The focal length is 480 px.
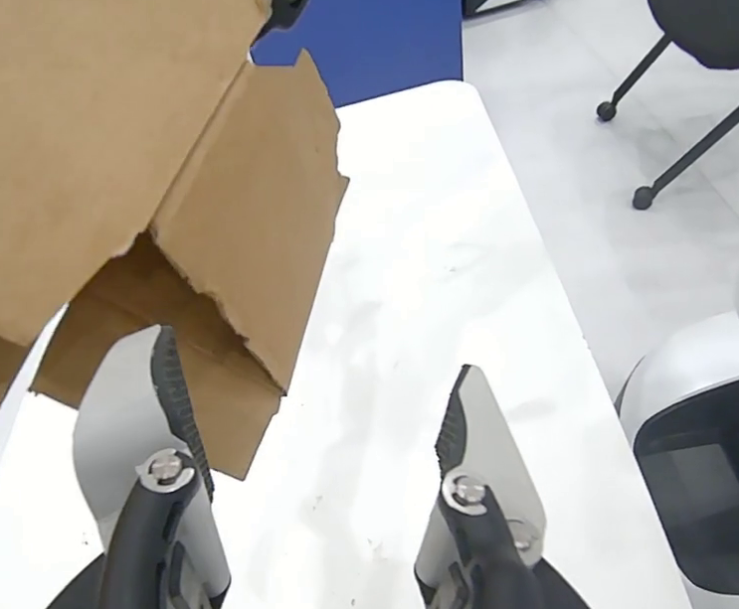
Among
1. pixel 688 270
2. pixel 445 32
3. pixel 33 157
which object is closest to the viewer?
pixel 33 157

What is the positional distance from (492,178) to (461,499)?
545 mm

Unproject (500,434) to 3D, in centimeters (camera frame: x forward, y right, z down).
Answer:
(10.2, 2.8, 2.8)

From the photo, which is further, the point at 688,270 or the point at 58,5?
the point at 688,270

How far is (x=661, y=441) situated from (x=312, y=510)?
0.64m

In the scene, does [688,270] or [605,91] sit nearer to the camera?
[688,270]

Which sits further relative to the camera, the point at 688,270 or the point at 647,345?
the point at 688,270

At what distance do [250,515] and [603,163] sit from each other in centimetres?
159.3

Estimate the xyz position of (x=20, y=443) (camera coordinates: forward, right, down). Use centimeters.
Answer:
(45.4, -37.6, 14.6)

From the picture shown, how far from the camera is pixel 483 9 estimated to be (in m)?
2.39

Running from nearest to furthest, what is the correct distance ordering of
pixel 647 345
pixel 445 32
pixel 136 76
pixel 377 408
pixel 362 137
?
pixel 136 76, pixel 377 408, pixel 362 137, pixel 647 345, pixel 445 32

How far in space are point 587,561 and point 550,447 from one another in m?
0.09

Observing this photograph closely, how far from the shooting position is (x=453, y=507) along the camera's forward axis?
8.4 cm

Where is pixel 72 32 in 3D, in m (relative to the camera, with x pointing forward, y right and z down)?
(0.121, -0.076, -0.070)

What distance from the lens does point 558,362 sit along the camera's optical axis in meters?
0.42

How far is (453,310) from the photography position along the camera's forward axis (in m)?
0.47

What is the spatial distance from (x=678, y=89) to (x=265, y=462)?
1.98 m

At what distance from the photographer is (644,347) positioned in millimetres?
1169

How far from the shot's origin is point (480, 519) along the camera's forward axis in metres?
0.08

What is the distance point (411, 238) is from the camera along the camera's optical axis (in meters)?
0.55

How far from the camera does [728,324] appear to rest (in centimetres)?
76.6

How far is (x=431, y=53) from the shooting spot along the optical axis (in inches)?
60.72

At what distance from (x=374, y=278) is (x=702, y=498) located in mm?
616
